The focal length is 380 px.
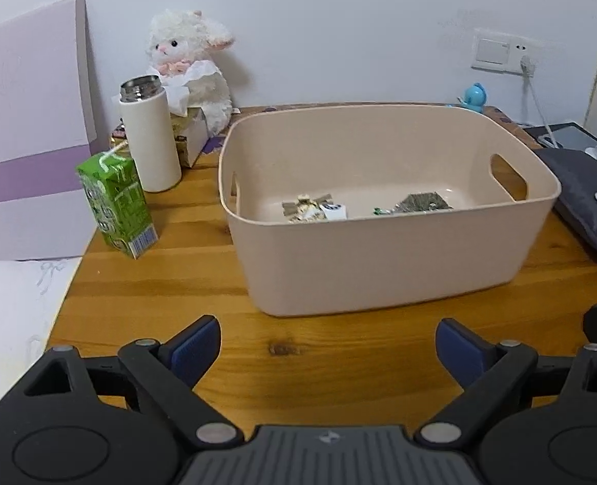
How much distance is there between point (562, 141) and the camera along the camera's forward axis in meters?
0.691

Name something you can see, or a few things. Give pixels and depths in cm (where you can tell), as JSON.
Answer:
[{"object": "plush lamb", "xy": [191, 60], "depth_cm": 57.0}, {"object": "green juice carton", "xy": [117, 203], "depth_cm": 36.1}, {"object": "white card", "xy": [335, 211]}, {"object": "green packet", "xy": [423, 202]}, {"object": "wooden table", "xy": [165, 306], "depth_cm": 35.6}, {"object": "bunny hair clip", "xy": [305, 206], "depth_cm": 44.4}]

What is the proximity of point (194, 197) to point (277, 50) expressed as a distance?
364 mm

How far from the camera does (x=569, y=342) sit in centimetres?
29.0

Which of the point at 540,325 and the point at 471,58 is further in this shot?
the point at 471,58

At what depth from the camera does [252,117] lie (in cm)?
39.7

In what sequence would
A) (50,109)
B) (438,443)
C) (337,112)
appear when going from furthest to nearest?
1. (50,109)
2. (337,112)
3. (438,443)

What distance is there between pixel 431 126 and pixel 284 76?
0.385m

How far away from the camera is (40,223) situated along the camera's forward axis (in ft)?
2.374

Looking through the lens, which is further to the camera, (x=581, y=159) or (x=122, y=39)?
(x=122, y=39)

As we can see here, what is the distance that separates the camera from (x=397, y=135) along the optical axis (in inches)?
17.02

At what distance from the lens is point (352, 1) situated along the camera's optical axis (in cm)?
61.1

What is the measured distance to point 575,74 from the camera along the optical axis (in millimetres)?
694

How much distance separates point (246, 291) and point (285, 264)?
10.2cm

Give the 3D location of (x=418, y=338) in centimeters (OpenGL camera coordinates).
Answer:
(10.4, -8.4, -31.5)

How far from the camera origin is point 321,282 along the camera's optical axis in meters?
0.296

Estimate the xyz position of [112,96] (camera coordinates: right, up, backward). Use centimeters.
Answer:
(-39.7, 30.0, -69.6)

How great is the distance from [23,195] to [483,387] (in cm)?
91.0
